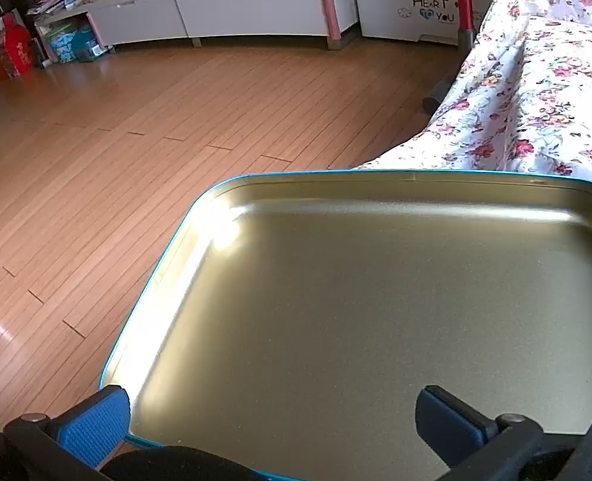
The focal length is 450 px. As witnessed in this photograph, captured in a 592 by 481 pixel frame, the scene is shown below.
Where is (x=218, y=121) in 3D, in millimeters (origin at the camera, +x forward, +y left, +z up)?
(1292, 228, 359)

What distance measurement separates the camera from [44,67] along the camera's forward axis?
8.180 feet

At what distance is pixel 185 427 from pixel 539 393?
199 mm

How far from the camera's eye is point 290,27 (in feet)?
5.01

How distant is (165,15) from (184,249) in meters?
1.87

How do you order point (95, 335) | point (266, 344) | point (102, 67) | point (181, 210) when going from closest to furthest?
point (266, 344), point (95, 335), point (181, 210), point (102, 67)

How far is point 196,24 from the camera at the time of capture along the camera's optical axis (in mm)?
1733

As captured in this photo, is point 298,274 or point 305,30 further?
point 305,30

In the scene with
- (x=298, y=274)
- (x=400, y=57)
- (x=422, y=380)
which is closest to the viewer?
(x=422, y=380)

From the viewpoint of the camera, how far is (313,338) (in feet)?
0.84

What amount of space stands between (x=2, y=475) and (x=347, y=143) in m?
1.08

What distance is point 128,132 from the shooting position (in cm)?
138.9

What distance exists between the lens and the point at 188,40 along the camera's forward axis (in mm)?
1986

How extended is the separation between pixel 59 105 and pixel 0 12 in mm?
2176

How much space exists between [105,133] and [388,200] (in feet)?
4.56

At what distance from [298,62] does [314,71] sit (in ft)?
0.38

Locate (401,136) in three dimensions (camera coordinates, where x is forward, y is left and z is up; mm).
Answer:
(1075, -265, 263)

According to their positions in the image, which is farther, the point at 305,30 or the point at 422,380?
the point at 305,30

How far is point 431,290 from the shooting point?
0.26 metres

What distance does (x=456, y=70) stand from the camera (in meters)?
1.30

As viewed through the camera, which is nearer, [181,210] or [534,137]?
[534,137]

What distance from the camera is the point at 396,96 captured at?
1.23 meters

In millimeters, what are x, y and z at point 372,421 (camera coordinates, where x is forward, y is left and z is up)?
(212, -40, -92)
